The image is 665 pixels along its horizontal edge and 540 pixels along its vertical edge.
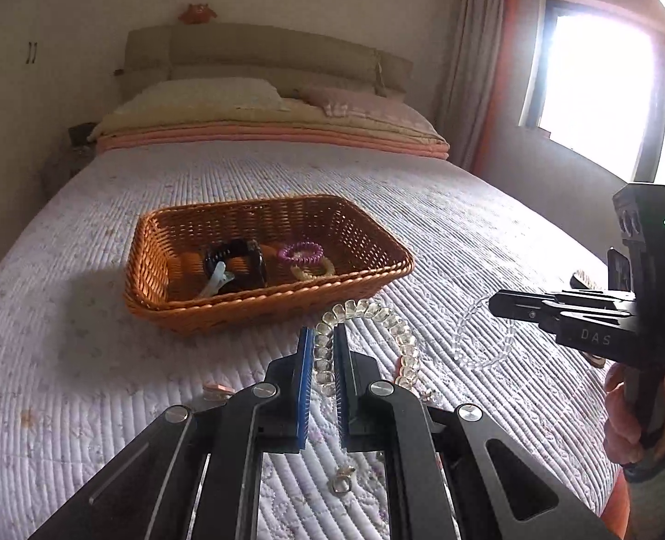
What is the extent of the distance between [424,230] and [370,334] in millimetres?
327

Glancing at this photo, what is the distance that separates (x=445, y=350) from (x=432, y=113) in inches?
94.08

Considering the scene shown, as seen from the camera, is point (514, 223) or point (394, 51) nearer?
point (514, 223)

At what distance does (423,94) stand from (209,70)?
1.66m

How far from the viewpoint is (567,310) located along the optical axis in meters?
0.13

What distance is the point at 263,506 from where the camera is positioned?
138 millimetres

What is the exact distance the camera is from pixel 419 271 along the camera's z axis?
1.364 ft

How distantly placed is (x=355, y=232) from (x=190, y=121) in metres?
0.92

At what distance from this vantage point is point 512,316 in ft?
0.57

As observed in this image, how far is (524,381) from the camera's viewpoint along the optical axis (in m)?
0.26

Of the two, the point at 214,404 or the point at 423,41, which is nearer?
the point at 214,404

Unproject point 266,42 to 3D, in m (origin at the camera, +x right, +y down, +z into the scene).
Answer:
(-0.370, -1.309, 1.222)

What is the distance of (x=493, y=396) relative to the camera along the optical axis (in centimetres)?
24.1

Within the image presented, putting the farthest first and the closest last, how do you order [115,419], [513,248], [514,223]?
[514,223] → [513,248] → [115,419]

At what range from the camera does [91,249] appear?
1.000ft

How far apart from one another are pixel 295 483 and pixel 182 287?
0.737 feet

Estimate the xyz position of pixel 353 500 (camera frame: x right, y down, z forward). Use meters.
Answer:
(0.016, 0.163, 0.153)

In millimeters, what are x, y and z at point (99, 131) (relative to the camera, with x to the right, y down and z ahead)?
(-888, -526, 712)

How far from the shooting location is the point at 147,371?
199mm

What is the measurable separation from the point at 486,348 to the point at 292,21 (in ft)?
6.55

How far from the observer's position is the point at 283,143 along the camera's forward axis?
3.358 feet

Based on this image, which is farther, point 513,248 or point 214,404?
point 513,248

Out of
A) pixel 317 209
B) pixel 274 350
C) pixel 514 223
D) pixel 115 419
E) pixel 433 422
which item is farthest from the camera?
pixel 514 223
